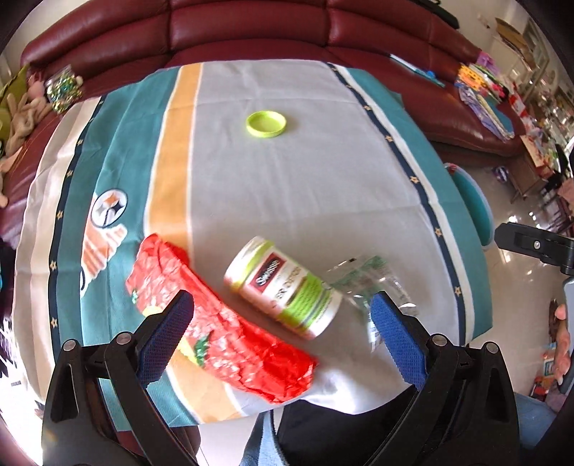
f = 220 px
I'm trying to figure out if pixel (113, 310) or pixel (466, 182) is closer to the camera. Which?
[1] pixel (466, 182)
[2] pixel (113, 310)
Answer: 2
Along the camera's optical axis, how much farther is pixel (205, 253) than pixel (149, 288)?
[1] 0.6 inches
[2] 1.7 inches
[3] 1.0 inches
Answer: 2
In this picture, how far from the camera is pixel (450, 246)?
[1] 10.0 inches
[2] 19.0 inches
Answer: 1
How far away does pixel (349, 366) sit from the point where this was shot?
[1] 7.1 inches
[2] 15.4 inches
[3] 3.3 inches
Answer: 1
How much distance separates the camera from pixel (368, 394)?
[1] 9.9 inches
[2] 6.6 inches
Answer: 2
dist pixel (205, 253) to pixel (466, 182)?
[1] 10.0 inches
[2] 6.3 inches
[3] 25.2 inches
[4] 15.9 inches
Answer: 3
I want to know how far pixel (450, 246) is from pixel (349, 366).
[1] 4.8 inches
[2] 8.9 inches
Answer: 2
